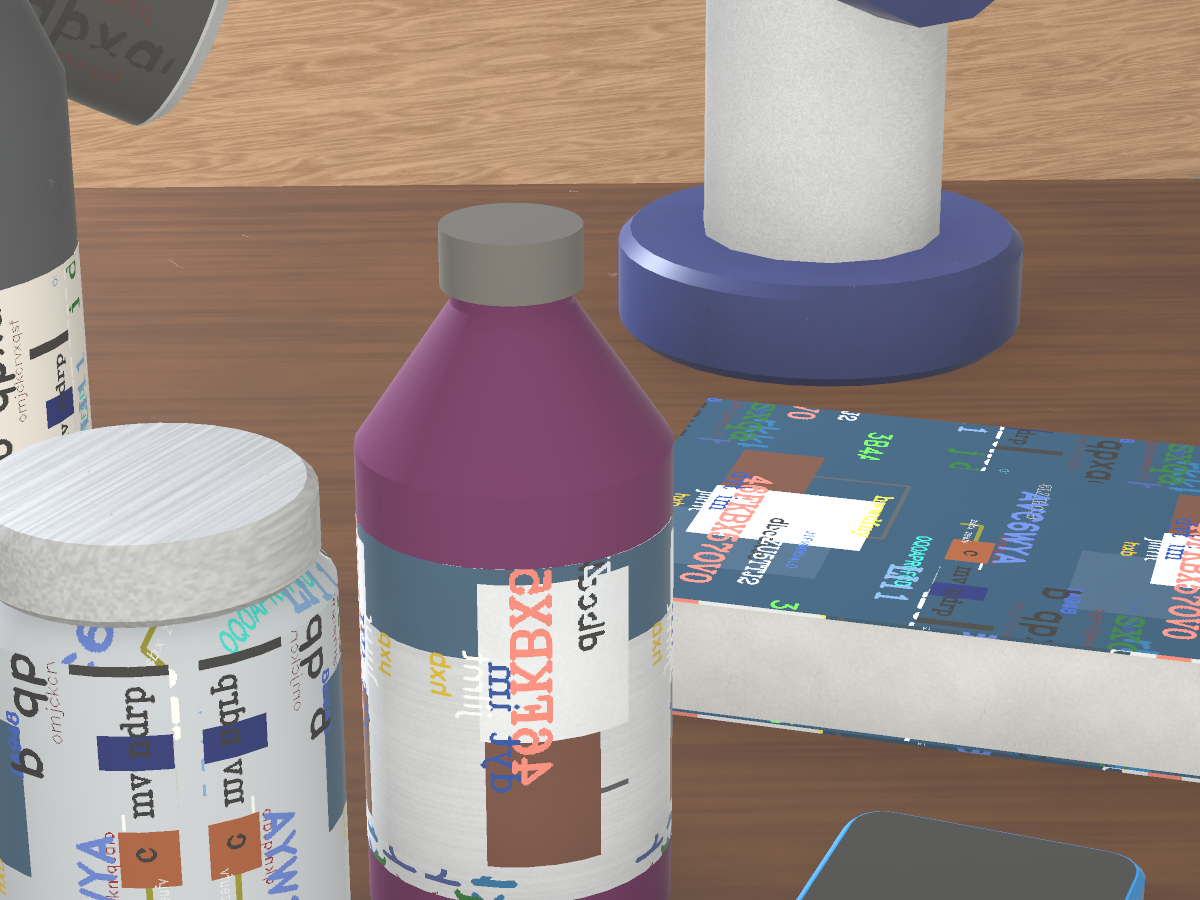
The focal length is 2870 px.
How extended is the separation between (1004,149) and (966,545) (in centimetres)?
359.2

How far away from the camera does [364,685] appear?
2.029ft

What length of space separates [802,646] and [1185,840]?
10.6 centimetres

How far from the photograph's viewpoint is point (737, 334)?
94.9 centimetres

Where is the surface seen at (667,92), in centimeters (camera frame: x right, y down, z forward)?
(9.4, -50.0, 400.7)

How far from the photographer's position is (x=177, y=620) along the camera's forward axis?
18.86 inches

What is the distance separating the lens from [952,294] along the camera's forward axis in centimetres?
94.9

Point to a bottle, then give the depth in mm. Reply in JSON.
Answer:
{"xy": [516, 589], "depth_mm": 583}

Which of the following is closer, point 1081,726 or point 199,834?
point 199,834

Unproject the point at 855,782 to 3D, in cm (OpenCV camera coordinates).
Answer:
(6.2, 8.0, 69.3)

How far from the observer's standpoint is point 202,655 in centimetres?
48.0

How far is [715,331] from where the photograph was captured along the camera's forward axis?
95.3 cm

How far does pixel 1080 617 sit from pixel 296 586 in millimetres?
268

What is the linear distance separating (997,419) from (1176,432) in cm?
5.7

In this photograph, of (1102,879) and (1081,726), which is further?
(1081,726)

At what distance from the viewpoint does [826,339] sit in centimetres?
94.2

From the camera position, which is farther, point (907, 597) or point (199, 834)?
point (907, 597)

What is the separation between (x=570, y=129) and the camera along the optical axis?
3965 millimetres
